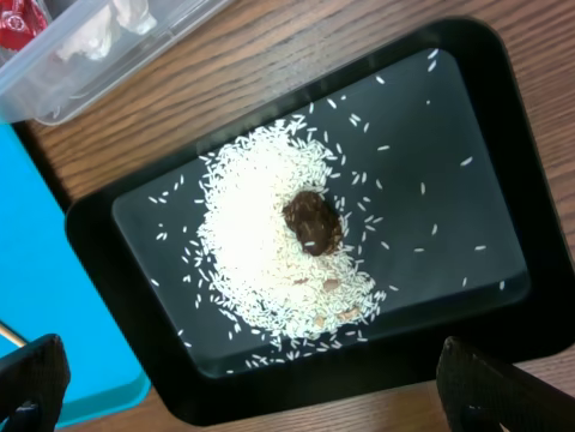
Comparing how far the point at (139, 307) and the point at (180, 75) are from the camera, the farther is the point at (139, 307).
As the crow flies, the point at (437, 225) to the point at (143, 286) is 21.3 centimeters.
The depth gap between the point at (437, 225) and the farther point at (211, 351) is 5.7 centimeters.
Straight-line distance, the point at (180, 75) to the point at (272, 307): 17.1 centimeters.
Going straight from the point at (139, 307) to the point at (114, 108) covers 14.5 centimeters.
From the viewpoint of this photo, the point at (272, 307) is 28.1 centimeters away.
